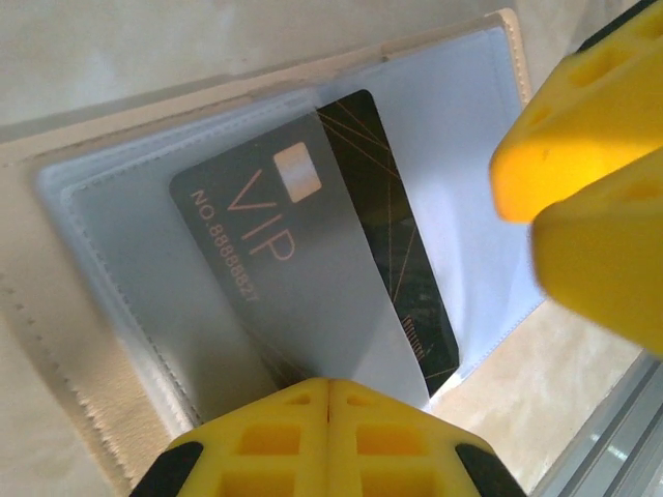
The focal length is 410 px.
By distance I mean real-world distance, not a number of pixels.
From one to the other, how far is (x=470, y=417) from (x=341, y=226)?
0.087 metres

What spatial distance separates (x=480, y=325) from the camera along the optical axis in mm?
139

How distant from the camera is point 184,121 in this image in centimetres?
8.7

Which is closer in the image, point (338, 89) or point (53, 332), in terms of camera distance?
point (53, 332)

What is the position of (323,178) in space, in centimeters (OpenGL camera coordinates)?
(0.0, 1.8, -10.1)

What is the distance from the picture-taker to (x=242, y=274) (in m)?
0.092

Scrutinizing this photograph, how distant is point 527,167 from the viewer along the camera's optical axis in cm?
8.2

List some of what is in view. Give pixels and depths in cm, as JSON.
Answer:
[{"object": "VIP card", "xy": [280, 259], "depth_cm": 9.6}]

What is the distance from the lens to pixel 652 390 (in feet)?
0.733

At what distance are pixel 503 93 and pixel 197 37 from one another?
0.105 meters

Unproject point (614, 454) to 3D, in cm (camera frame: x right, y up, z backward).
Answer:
(14.5, -10.1, -20.1)

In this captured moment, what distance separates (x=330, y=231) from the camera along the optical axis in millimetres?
102

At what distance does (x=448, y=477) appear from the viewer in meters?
0.056

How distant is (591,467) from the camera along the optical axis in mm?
188

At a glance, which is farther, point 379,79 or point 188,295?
point 379,79

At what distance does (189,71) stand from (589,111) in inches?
3.18

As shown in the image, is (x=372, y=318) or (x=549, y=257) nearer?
(x=549, y=257)

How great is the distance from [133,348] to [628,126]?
0.106 m
